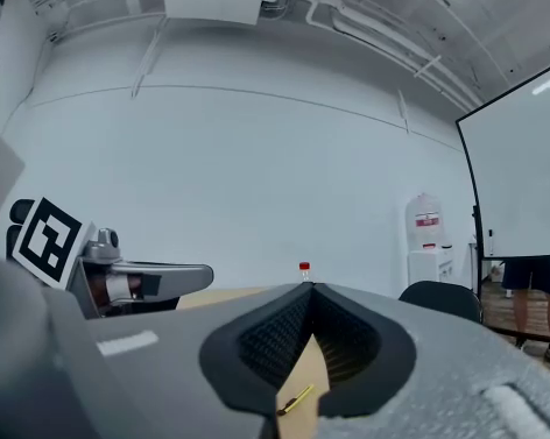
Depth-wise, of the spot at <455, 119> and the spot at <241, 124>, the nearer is the spot at <241, 124>.
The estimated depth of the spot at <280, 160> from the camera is 1114 mm.
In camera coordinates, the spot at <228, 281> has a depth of 1015 mm.
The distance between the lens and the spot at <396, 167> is 1267 mm.
